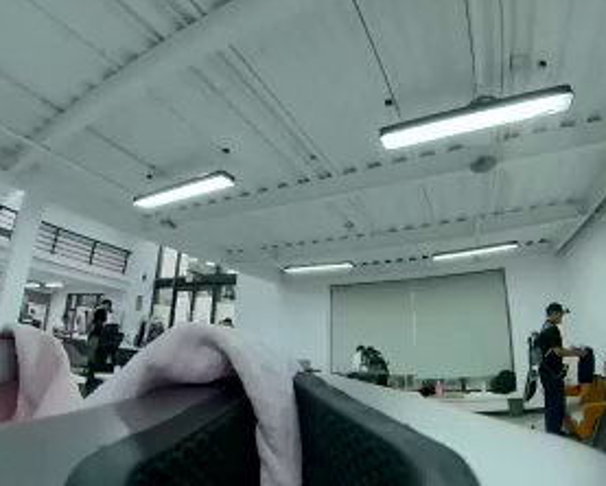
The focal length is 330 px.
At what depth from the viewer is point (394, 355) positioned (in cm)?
591.2

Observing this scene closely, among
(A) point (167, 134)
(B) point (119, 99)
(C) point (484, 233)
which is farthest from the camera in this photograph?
(C) point (484, 233)

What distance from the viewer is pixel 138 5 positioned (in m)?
1.415

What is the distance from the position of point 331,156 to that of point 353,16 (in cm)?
142.3

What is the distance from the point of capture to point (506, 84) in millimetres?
1919

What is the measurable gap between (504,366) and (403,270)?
2419 mm

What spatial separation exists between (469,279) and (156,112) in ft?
18.129

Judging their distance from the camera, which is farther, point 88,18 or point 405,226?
point 405,226

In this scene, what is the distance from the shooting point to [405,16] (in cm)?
150.9

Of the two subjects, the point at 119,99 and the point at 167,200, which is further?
the point at 167,200

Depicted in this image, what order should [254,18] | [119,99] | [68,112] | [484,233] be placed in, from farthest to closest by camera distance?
1. [484,233]
2. [68,112]
3. [119,99]
4. [254,18]

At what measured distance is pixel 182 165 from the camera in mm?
3105

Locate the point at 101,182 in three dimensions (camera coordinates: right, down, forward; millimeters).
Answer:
(-2248, -647, 3294)

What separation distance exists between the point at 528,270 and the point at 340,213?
3490 millimetres

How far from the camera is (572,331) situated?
4551mm

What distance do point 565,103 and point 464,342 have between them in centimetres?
480.3

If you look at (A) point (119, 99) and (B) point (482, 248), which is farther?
(B) point (482, 248)

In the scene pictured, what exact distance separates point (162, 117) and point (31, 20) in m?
1.181

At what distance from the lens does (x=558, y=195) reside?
3.515 metres

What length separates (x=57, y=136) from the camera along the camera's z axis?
2.218 metres

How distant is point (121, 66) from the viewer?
1.840 meters

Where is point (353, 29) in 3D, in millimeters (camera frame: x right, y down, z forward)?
(292, -1167, 1610)

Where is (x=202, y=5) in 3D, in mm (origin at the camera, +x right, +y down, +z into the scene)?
(-525, -1256, 1458)
